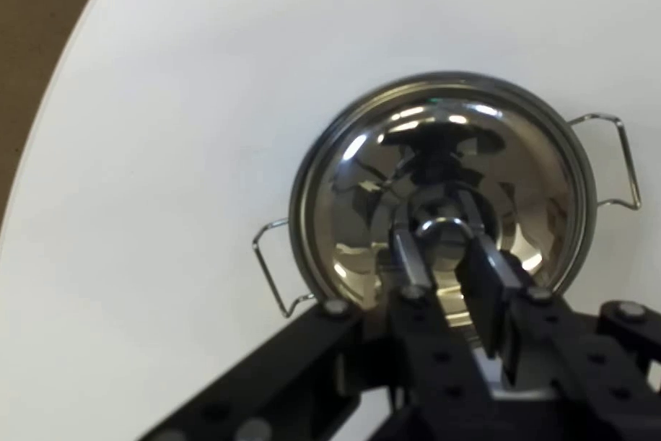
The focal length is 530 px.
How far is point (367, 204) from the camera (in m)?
0.184
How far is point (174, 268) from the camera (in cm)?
23.6
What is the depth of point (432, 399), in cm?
8.8
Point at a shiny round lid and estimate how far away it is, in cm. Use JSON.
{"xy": [448, 134], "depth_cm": 17.6}
